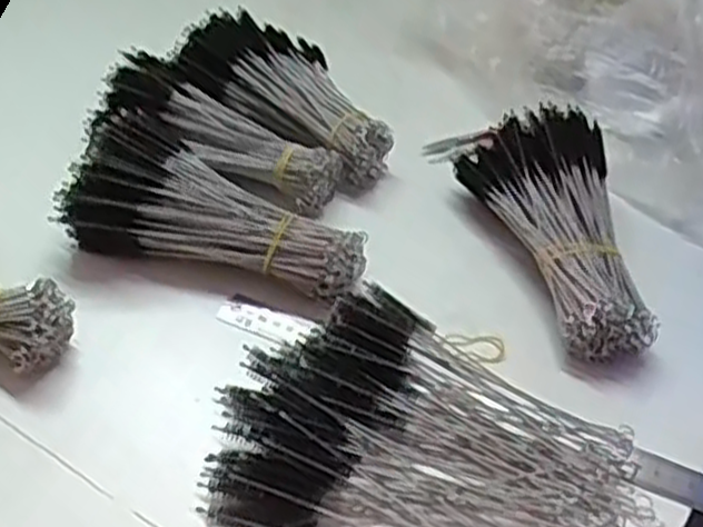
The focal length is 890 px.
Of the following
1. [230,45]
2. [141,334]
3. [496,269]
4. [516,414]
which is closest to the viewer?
[516,414]

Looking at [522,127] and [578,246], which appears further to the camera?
[522,127]

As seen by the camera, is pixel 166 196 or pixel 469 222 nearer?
pixel 166 196

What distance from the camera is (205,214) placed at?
1.989 ft

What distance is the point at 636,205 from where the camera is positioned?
70.8 centimetres

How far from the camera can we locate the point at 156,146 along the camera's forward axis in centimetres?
62.7

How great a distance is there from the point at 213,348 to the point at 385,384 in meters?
0.118

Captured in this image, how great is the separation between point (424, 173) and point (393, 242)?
0.096 meters

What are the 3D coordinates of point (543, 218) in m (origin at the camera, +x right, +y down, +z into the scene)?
(0.135, -0.032, 0.624)

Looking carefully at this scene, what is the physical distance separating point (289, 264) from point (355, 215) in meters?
0.109

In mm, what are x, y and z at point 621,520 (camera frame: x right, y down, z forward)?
(145, 139, 477)

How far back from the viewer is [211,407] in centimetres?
52.7

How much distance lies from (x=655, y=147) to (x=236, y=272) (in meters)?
0.342

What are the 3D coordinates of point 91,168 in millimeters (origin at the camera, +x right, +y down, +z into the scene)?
(-175, -64, 606)

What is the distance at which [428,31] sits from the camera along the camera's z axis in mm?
887

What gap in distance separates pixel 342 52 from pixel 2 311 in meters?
0.516

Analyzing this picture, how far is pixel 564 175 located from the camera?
0.636 m

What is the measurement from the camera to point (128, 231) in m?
0.608

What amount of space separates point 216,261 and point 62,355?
11.5 cm

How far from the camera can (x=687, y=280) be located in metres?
0.714

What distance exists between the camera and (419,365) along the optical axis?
21.30 inches

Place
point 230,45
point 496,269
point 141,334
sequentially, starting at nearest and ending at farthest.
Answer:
point 141,334 → point 496,269 → point 230,45

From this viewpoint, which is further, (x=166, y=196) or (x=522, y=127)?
(x=522, y=127)
